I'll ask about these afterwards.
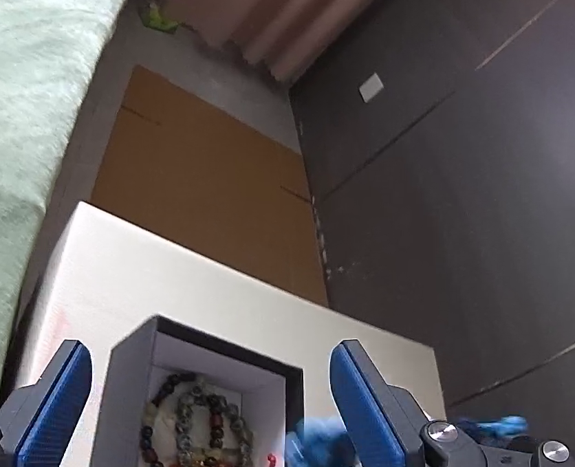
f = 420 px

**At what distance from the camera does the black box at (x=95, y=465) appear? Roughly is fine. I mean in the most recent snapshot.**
7 inches.

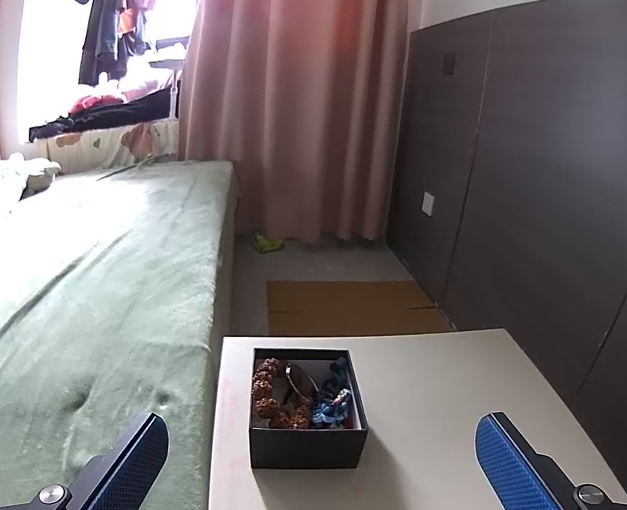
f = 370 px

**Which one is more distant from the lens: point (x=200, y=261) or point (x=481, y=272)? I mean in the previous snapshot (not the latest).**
Point (x=481, y=272).

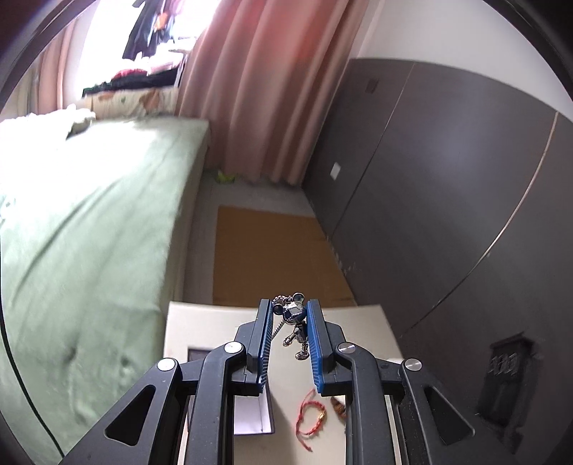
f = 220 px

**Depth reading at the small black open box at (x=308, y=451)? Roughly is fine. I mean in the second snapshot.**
11 inches.

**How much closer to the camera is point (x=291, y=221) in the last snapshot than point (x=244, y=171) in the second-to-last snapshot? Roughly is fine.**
12 inches.

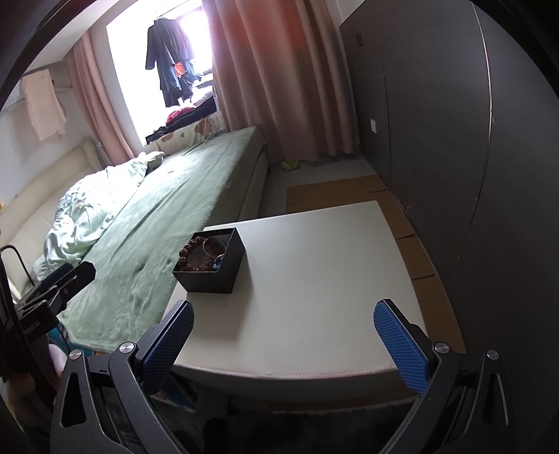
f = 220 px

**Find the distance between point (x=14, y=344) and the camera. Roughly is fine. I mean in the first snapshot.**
8 inches.

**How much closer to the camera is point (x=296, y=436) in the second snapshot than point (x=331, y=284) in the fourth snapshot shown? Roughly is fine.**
2 inches.

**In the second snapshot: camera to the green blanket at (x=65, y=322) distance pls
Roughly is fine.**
18 inches.

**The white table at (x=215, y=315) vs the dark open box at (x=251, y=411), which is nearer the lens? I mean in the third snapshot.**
The dark open box.

